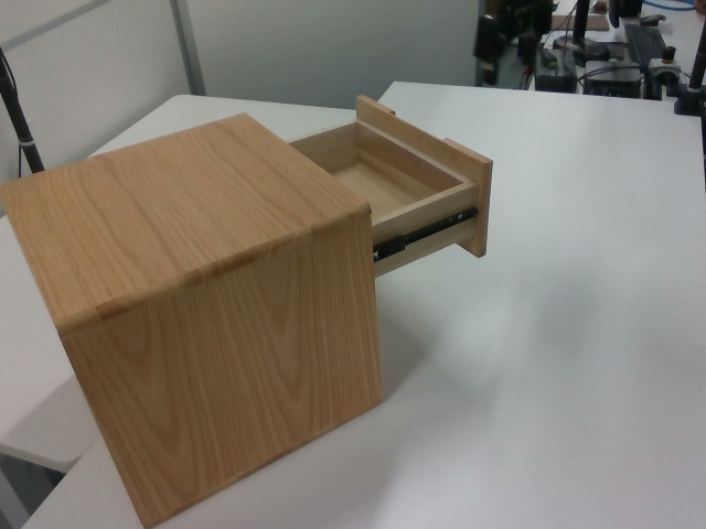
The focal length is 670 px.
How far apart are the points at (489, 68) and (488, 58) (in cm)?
2.9
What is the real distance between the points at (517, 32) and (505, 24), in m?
0.036
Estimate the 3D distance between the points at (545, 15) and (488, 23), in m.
0.128
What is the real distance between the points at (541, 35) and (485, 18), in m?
0.130
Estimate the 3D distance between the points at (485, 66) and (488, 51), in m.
0.039
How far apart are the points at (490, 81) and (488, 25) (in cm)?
8.7
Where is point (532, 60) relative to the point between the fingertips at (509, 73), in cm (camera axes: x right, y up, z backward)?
3.8, 2.3, -1.0
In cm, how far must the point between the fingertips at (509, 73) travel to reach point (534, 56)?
4.9
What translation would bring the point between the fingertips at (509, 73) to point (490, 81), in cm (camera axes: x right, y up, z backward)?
-3.6, -2.2, 3.6
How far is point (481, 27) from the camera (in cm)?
95.2
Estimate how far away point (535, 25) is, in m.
0.996
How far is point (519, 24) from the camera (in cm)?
96.4
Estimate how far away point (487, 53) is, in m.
0.961
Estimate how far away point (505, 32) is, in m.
0.972
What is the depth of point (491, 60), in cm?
98.0
